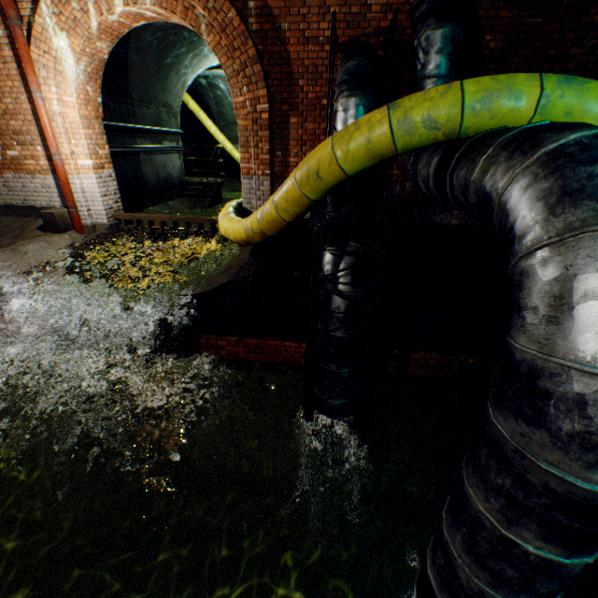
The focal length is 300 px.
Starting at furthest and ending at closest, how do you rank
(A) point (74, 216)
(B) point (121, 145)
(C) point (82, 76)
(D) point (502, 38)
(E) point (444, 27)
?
(B) point (121, 145) > (A) point (74, 216) > (C) point (82, 76) > (D) point (502, 38) > (E) point (444, 27)

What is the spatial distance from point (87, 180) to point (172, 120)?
5.11 metres

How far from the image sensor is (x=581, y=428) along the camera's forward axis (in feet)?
3.68

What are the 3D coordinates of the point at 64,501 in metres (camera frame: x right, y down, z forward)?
(-4.94, 4.25, 6.29)

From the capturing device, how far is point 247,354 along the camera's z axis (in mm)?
4965

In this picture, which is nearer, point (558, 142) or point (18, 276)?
point (558, 142)

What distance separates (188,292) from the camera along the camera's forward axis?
4543mm

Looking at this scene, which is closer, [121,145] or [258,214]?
[258,214]

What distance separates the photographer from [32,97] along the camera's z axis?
573cm

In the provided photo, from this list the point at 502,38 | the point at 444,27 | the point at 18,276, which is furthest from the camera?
the point at 18,276

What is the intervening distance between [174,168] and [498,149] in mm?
11072

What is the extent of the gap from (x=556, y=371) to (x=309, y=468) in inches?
153

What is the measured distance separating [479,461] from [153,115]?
11.2 meters

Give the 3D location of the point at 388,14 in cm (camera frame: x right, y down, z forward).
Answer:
(136, -433, 455)

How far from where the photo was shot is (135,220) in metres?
6.86

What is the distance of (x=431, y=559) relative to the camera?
2.12 m

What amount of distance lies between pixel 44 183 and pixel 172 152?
188 inches

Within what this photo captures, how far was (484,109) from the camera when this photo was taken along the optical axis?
2.17m

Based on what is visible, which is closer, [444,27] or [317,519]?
[444,27]

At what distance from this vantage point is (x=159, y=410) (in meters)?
6.17

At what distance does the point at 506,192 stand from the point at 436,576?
8.11 ft

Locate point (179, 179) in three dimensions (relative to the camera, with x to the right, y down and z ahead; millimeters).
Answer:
(-4373, -4373, 10977)

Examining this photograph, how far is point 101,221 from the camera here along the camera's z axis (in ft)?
22.2
